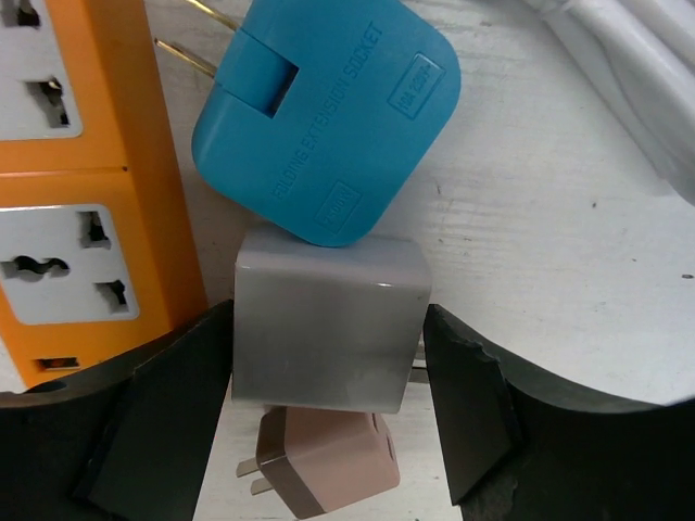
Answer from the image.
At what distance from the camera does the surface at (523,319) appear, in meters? Close to 0.161 meters.
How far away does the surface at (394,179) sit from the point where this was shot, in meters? Roughly 0.117 meters from the viewpoint.
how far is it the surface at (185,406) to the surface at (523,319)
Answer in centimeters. approx 12.2 centimeters
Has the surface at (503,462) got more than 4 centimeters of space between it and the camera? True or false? true
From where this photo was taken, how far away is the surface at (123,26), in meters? Its depth is about 0.098 meters.
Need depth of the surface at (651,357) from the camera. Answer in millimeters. Roughly 173 millimeters from the viewpoint.
